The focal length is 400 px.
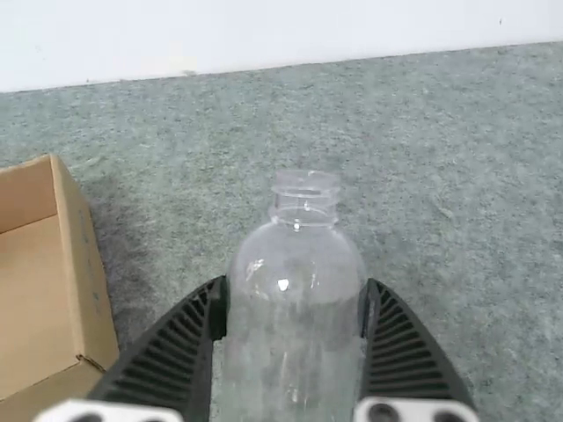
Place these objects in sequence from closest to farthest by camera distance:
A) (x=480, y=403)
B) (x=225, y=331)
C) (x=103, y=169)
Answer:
1. (x=225, y=331)
2. (x=480, y=403)
3. (x=103, y=169)

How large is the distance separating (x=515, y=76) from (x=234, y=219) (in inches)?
10.35

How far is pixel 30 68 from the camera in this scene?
380 millimetres

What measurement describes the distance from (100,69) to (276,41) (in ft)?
0.547

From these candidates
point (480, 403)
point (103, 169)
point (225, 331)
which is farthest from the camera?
point (103, 169)

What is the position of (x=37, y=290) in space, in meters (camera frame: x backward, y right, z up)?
(-0.248, -0.150, -0.051)

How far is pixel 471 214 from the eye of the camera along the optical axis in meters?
0.255

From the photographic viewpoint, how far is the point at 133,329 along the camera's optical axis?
23.0 centimetres

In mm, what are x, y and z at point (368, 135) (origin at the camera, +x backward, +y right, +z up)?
(-301, 68, 56)

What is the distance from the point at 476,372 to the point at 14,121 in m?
0.404

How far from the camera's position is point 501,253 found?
0.238 meters

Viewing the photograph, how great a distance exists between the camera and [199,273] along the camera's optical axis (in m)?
0.249

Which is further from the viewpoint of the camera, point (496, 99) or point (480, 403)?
point (496, 99)

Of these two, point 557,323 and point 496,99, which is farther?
point 496,99

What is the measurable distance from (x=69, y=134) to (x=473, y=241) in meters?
0.316

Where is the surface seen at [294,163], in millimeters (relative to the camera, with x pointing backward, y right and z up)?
(-291, 12, 34)

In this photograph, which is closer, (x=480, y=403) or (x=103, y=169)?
(x=480, y=403)

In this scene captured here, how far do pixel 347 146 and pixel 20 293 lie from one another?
23.9 centimetres

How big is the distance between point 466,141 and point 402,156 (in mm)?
49

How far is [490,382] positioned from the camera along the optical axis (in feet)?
0.660

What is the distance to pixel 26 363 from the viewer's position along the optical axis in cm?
22.1

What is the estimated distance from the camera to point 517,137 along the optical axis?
0.951 ft

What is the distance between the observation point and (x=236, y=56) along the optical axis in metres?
0.368
